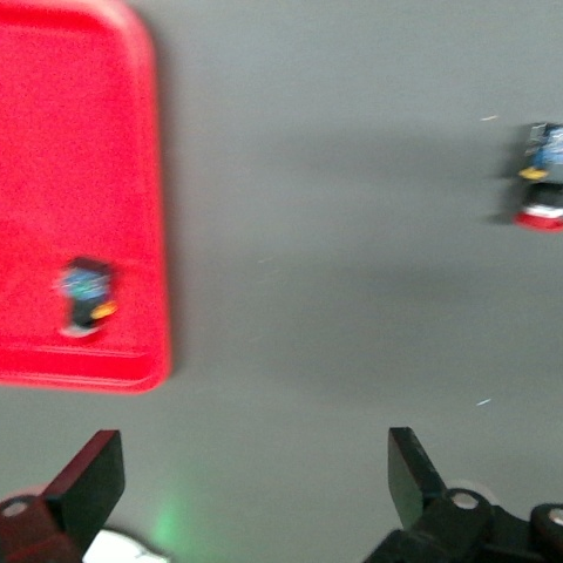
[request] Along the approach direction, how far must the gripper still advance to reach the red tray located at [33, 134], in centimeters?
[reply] approx. 20 centimeters
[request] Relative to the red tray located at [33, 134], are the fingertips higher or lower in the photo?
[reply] lower
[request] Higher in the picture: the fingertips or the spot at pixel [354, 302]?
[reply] the spot at pixel [354, 302]
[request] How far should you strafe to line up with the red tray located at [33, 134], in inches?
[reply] 7 inches to the left
